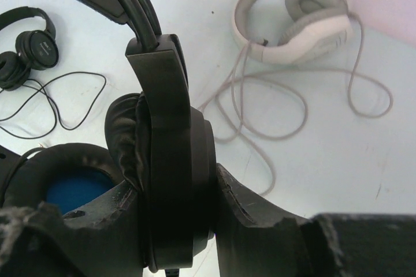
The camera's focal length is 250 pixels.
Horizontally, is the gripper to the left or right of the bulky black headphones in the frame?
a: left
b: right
b: right
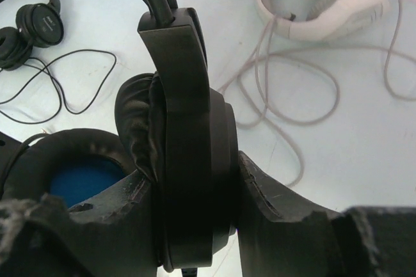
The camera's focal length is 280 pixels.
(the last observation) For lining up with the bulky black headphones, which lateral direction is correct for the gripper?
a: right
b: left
b: left
